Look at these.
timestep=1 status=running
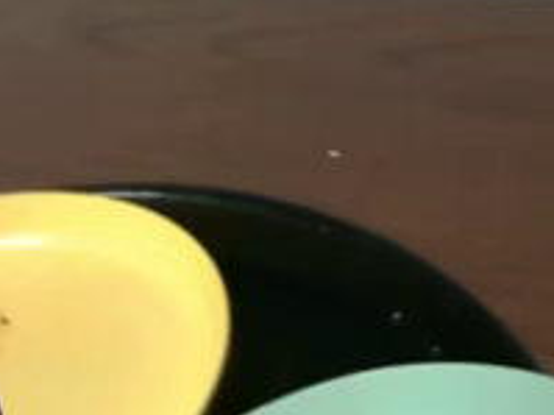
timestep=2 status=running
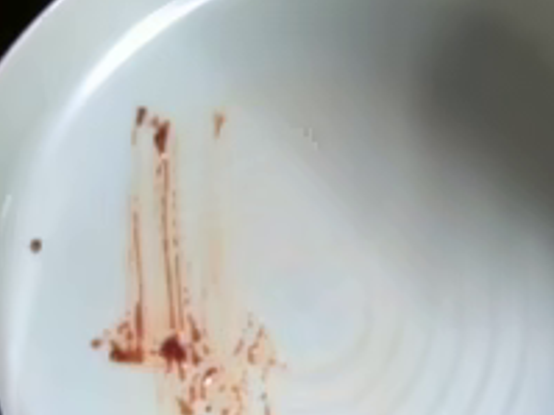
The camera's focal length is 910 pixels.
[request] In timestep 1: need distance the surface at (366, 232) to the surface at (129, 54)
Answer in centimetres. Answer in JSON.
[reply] {"result_cm": 27.2}
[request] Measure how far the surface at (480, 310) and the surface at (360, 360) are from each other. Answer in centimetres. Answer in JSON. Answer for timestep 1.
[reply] {"result_cm": 4.9}
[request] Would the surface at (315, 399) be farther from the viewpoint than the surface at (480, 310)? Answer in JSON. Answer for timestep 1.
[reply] {"result": false}
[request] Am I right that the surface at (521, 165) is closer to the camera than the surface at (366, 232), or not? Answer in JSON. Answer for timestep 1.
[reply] {"result": false}
